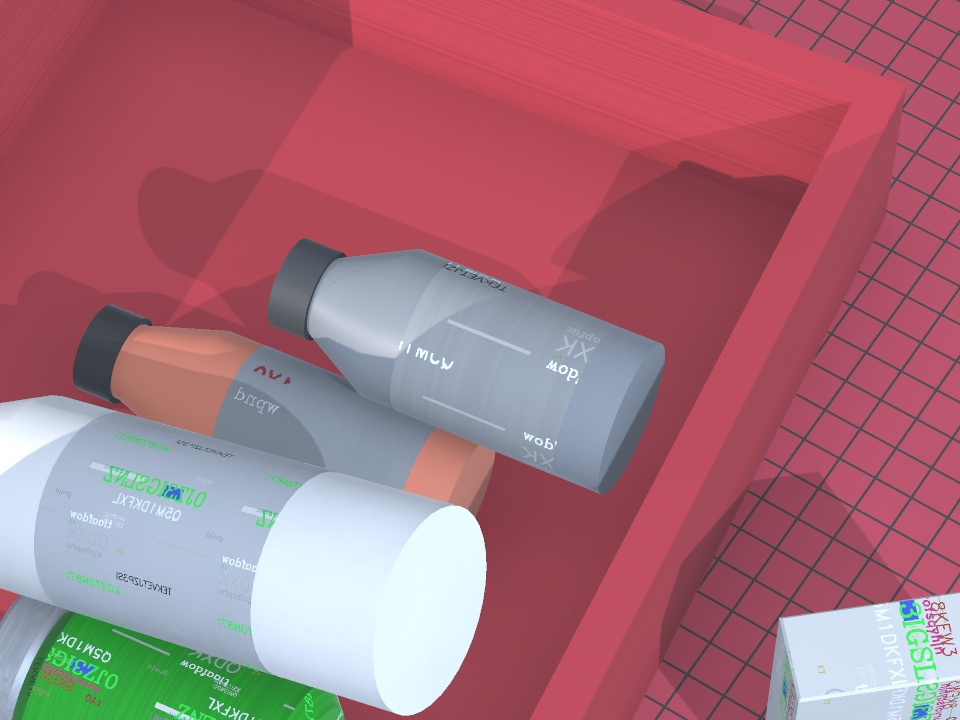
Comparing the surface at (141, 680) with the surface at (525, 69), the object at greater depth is the surface at (525, 69).
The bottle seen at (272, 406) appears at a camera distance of 0.99 m.
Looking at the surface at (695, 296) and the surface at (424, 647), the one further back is the surface at (695, 296).
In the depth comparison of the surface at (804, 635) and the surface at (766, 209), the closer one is the surface at (804, 635).
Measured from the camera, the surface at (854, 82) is 1.01 m away.
